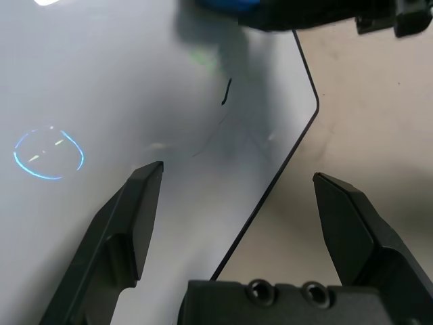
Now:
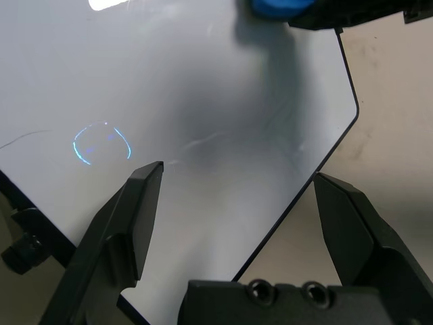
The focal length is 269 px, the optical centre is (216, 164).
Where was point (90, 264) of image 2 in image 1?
on the gripper
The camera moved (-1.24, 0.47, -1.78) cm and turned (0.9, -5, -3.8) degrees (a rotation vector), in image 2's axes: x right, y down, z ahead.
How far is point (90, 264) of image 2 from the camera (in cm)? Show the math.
In image 1: it moves with the camera, so can't triangulate
Depth by eye ≈ 6.7 cm
